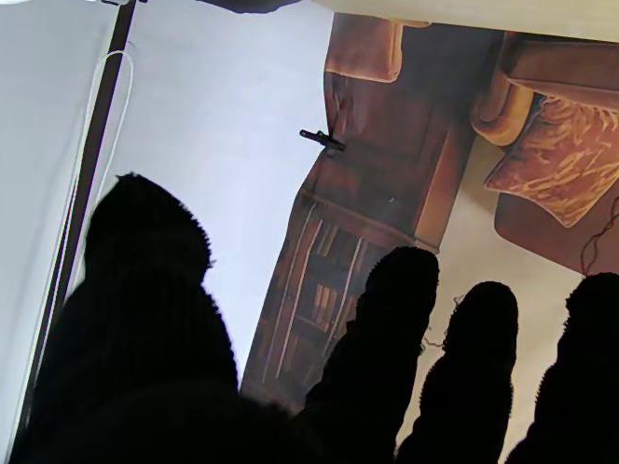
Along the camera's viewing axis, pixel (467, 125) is 89.8 cm out.
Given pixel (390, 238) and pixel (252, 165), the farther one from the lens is pixel (252, 165).
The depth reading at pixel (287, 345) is 109.5 cm.
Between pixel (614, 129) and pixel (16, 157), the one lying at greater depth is pixel (16, 157).
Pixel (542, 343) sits 79.6 cm from the camera.
